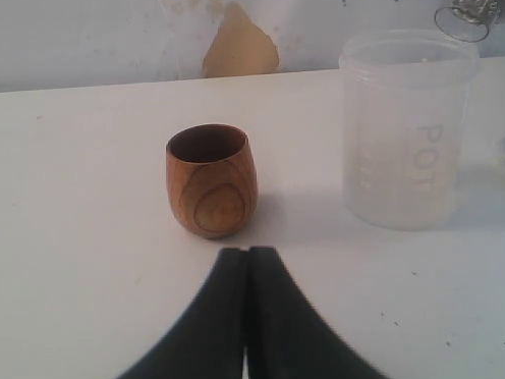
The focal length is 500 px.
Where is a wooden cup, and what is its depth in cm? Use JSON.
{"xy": [210, 180], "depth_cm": 37.3}
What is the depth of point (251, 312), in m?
0.10
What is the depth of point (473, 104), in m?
0.59
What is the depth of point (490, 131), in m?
0.53
